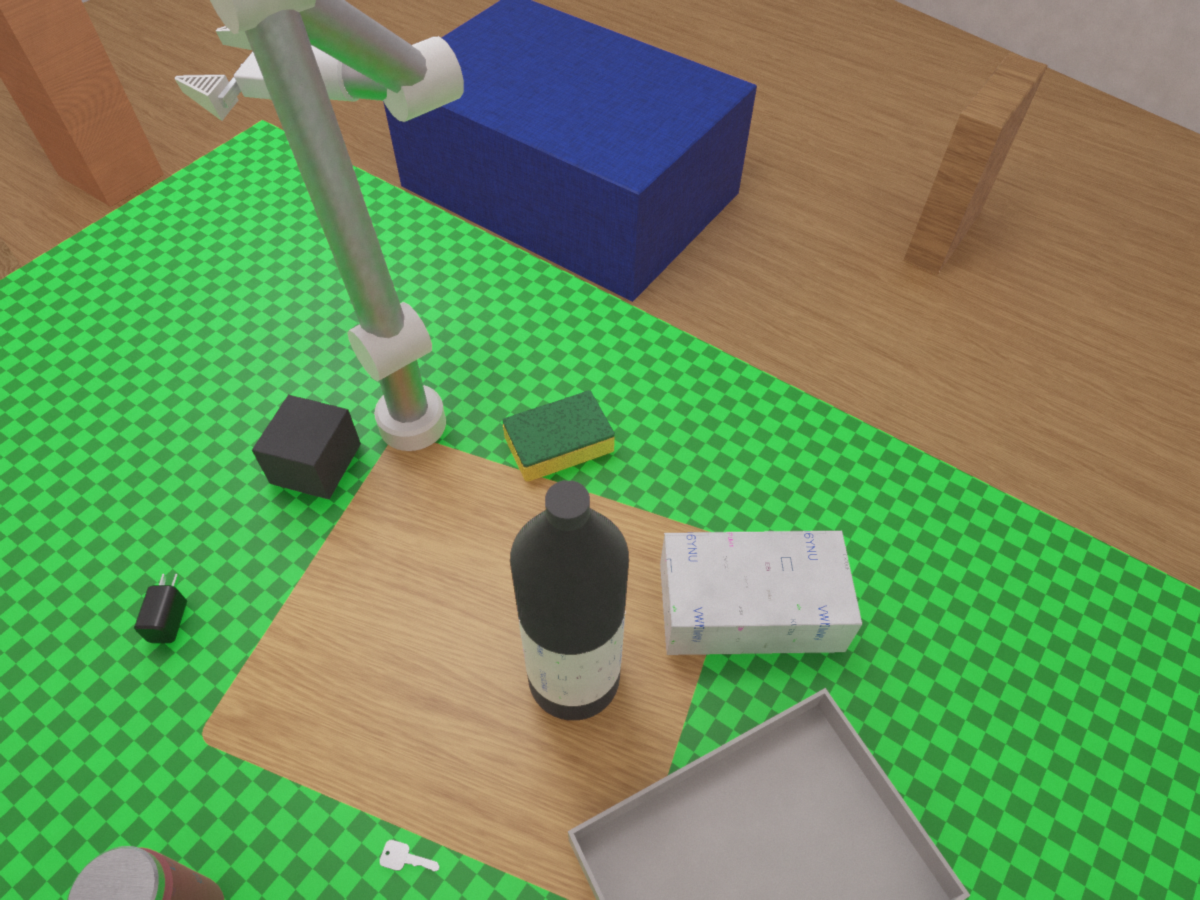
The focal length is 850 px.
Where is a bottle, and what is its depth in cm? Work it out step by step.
Location: (571, 603)
Edges: (516, 600), (625, 600)
Apparent size = 625 - 516 = 109 px
Real size ≈ 8.0 cm
Distance = focal length * real size / apparent size = 850 * 8.0 / 109 = 62.4 cm
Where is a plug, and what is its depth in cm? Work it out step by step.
Location: (161, 612)
Edges: (151, 642), (169, 585)
Apparent size = sqrt((169 - 151)^2 + (642 - 585)^2) = 60 px
Real size ≈ 5.4 cm
Distance = focal length * real size / apparent size = 850 * 5.4 / 60 = 76.5 cm
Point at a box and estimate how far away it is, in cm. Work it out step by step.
Location: (757, 593)
Edges: (662, 594), (854, 591)
Apparent size = sqrt((854 - 662)^2 + (594 - 591)^2) = 192 px
Real size ≈ 18.0 cm
Distance = focal length * real size / apparent size = 850 * 18.0 / 192 = 79.7 cm
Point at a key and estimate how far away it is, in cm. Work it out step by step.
Location: (403, 857)
Edges: (383, 851), (437, 869)
Apparent size = sqrt((437 - 383)^2 + (869 - 851)^2) = 57 px
Real size ≈ 4.8 cm
Distance = focal length * real size / apparent size = 850 * 4.8 / 57 = 71.6 cm
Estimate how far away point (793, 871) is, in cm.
71.4
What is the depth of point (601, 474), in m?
0.95
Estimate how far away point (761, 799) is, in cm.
74.8
